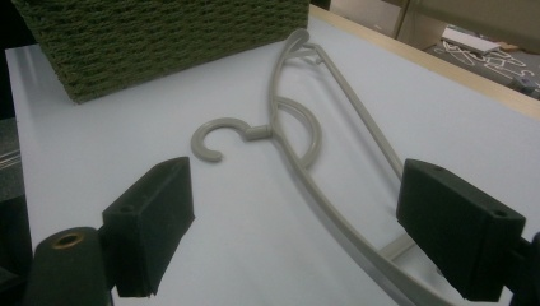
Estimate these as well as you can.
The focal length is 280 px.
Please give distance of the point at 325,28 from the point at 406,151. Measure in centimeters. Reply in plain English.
Taking depth into account, the point at 325,28 and the point at 406,151 are 31.7 centimeters apart.
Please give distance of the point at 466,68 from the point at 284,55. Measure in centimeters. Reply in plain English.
Taking depth into account, the point at 466,68 and the point at 284,55 are 190.0 centimeters apart.
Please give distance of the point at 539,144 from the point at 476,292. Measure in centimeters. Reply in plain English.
Taking depth into account, the point at 539,144 and the point at 476,292 are 33.2 centimeters apart.
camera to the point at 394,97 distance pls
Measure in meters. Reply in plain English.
Seen from the camera, the point at 394,97 lies at a depth of 0.355 meters.
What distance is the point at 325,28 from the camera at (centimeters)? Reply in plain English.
The range from the camera to the point at 325,28 is 50.6 centimeters.
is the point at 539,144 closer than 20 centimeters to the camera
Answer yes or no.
no
